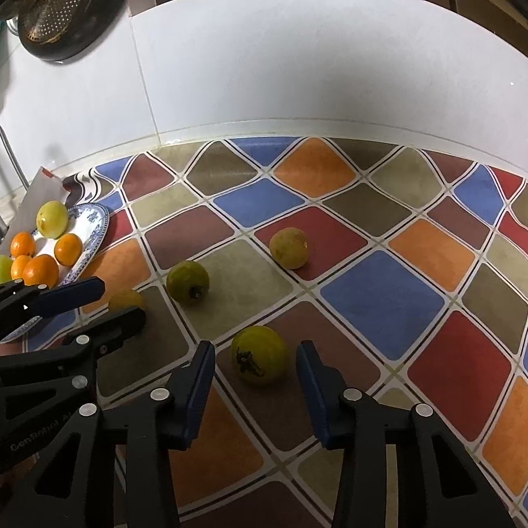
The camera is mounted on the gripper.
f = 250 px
Q: How wide should I open the fingers to get around the pale yellow round fruit at x=289, y=247?
A: 5.4 cm B: 2.5 cm
A: B: 2.5 cm
Q: Say the depth of the yellow-green stemmed fruit at x=259, y=354.
A: 17.2 cm B: 27.1 cm C: 10.9 cm D: 6.9 cm
A: C: 10.9 cm
Q: Do you know how wide the yellow-green stemmed fruit at x=259, y=354 is?
A: 5.8 cm B: 0.5 cm C: 1.2 cm D: 2.6 cm
A: D: 2.6 cm
